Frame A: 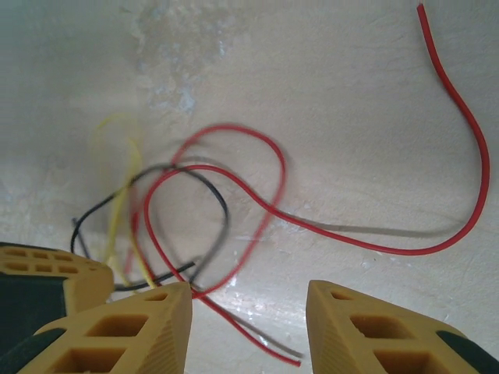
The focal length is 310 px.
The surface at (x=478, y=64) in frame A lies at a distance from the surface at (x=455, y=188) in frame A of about 65mm.
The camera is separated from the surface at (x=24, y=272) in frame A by 148mm.
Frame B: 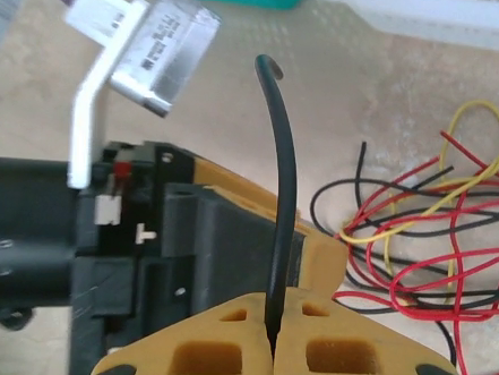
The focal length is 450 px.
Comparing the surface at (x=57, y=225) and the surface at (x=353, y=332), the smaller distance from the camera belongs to the surface at (x=353, y=332).
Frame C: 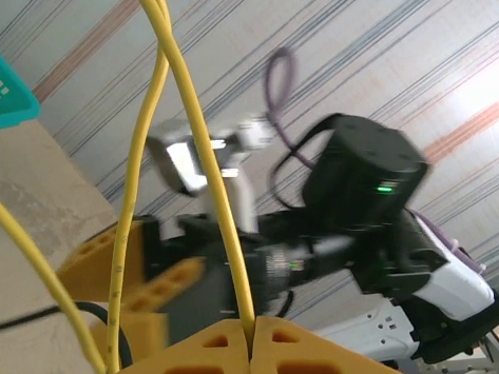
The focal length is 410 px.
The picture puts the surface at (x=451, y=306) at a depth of 447mm.
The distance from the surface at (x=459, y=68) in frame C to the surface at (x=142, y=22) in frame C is 541mm.
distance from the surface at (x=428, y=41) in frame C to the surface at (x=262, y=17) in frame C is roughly 278mm
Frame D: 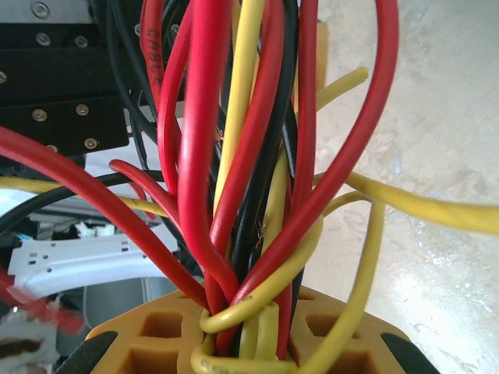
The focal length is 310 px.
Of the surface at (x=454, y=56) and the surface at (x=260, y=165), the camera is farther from the surface at (x=454, y=56).
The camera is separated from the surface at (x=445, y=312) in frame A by 167mm.
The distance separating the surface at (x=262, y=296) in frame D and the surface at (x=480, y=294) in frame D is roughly 288mm.
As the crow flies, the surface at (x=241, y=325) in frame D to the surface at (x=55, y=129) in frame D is 116mm.
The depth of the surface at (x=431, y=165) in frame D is 309mm.
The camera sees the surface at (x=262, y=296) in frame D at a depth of 57mm.
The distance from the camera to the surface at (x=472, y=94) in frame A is 159mm.
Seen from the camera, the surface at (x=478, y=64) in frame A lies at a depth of 158mm.
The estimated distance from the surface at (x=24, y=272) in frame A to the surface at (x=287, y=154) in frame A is 156mm.
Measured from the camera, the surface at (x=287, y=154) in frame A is 197mm away.
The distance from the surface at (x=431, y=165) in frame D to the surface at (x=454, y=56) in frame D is 112mm.
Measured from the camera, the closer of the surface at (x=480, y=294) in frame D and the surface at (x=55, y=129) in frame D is the surface at (x=55, y=129) in frame D.
